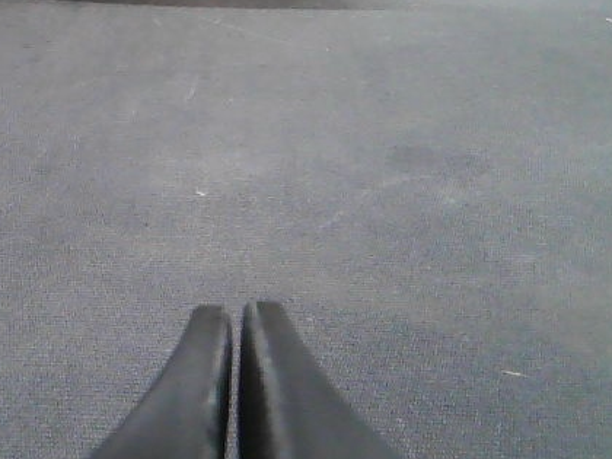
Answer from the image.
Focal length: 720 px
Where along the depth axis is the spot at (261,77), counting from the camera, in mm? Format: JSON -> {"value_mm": 645}
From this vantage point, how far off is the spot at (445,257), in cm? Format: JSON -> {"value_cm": 41.9}
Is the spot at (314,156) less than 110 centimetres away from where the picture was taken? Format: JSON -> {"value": true}
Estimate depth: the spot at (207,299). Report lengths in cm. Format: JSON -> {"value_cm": 37.3}
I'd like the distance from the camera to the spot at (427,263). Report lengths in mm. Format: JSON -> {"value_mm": 414}
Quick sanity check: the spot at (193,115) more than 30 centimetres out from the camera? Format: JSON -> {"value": true}
